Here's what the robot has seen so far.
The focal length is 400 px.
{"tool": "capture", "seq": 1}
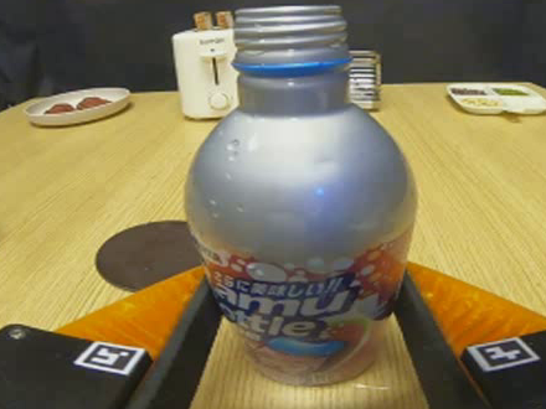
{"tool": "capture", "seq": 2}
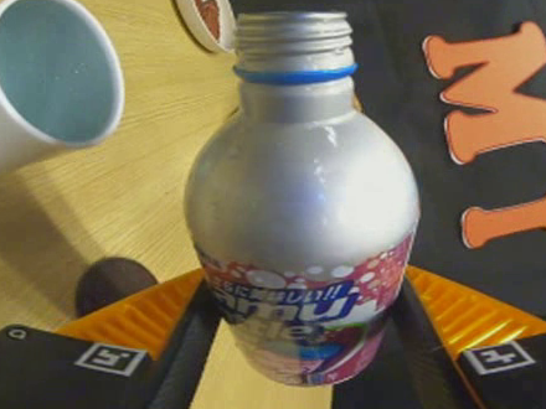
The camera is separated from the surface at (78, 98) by 169 millimeters.
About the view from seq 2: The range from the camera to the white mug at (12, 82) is 163 millimeters.
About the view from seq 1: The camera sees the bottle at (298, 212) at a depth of 94 millimeters.
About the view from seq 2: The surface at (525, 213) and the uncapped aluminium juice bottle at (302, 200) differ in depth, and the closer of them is the uncapped aluminium juice bottle at (302, 200).
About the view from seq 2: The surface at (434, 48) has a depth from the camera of 714 millimeters.
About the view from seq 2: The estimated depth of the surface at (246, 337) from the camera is 134 millimeters.
